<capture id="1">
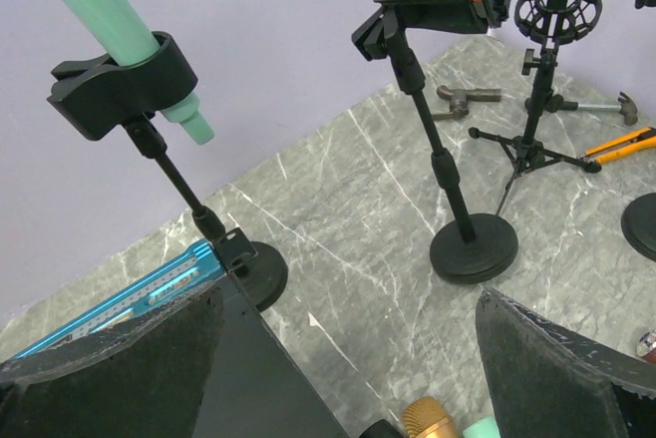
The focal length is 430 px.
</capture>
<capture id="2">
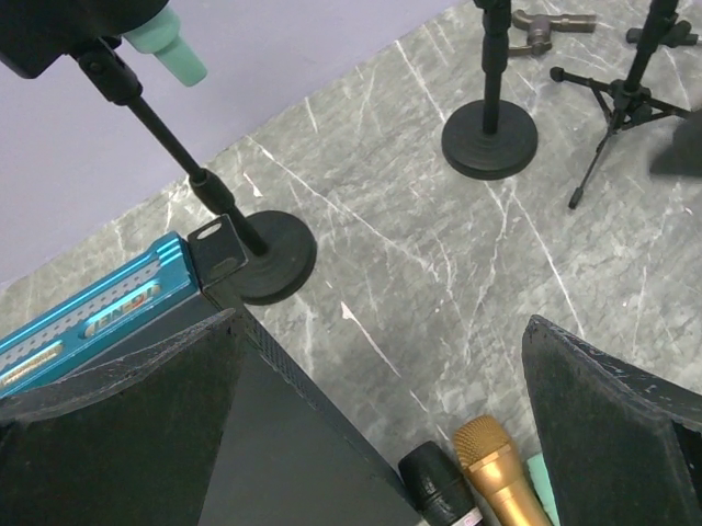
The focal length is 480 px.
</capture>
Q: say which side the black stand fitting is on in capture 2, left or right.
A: right
